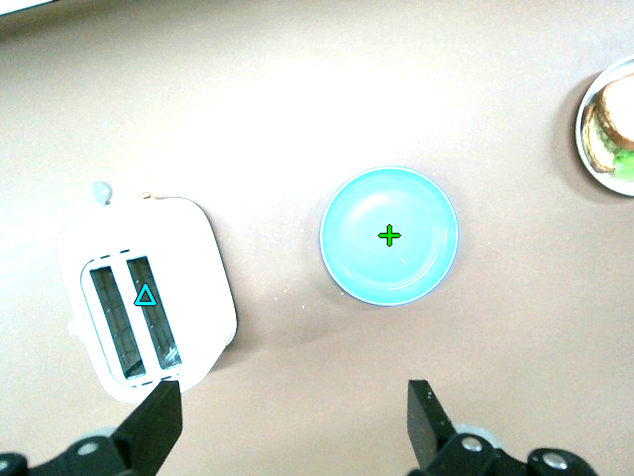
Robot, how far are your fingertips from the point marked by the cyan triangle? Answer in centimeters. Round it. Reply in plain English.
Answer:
Distance is 33 cm.
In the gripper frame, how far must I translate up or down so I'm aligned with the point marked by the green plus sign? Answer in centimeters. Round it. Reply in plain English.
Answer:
Around 4 cm up, I think.
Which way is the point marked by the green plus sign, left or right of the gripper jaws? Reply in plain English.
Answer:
Right, as far as I can tell.
